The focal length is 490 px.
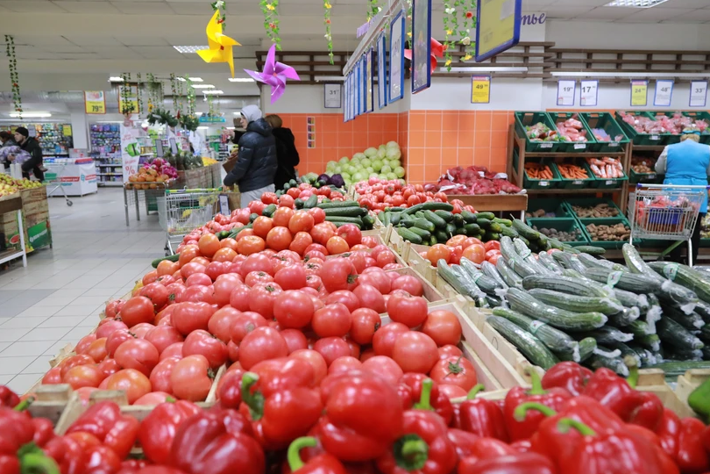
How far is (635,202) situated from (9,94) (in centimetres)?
2250

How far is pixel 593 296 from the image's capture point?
175 cm

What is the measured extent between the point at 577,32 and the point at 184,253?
26.7 feet

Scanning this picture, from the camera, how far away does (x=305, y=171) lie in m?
9.35

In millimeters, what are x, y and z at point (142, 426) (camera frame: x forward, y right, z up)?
(1040, -455, -404)

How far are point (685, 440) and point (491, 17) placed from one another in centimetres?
193

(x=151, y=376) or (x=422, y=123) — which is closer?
(x=151, y=376)

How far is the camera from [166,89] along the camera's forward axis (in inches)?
775

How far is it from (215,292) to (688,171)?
6.93 metres

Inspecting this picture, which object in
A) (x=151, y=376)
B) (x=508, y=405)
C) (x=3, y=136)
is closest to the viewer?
(x=508, y=405)

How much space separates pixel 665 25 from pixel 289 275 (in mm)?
9394

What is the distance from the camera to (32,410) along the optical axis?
1.12m

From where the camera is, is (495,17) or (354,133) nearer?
(495,17)

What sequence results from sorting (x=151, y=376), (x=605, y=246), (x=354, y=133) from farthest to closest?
(x=354, y=133), (x=605, y=246), (x=151, y=376)

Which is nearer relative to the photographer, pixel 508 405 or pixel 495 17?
pixel 508 405

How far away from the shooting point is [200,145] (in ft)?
60.2

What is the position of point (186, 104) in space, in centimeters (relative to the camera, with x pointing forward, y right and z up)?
(2284, -786, 618)

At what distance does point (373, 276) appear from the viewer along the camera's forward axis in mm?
2258

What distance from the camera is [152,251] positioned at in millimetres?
7872

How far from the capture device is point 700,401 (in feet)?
3.92

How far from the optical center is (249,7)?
8362mm

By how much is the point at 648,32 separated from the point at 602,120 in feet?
7.21

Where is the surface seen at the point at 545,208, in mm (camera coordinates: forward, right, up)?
(7974, 3033, 453)
